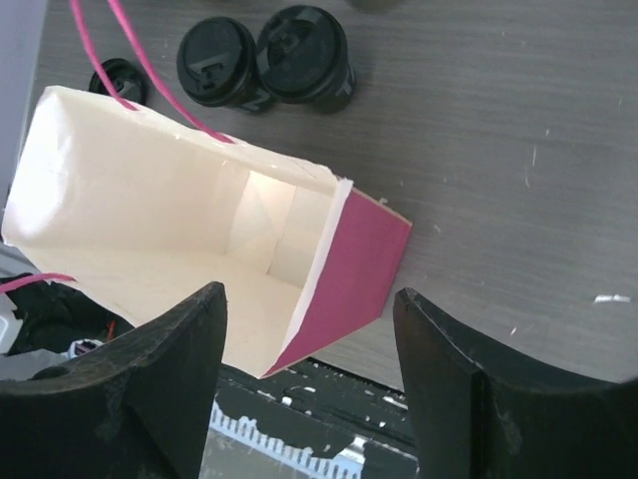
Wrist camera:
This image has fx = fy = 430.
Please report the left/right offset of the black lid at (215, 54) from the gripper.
left: 9.7 cm
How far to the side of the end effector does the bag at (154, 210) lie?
left: 14.7 cm
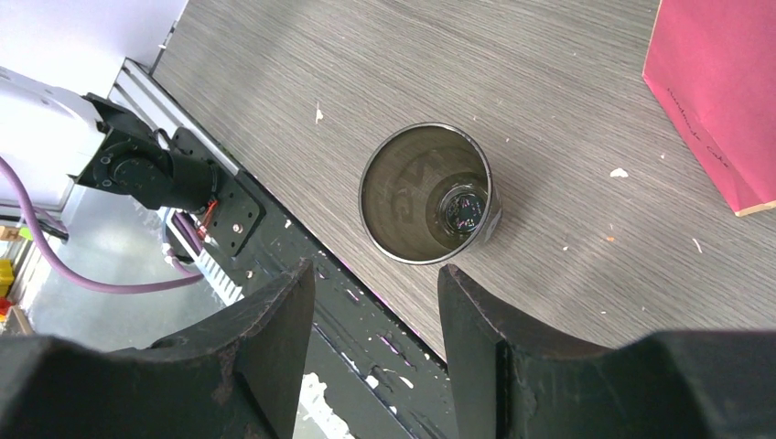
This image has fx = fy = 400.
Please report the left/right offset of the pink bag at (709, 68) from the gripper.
right: 15.1 cm
